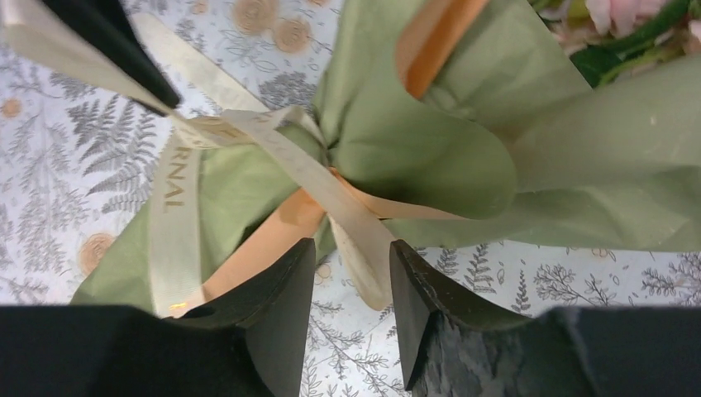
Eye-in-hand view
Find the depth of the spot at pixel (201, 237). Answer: 185 mm
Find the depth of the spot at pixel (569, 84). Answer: 174 mm
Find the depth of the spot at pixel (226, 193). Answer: 190 mm
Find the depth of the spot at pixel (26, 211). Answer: 313 mm
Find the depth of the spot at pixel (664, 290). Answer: 211 mm
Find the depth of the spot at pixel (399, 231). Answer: 194 mm
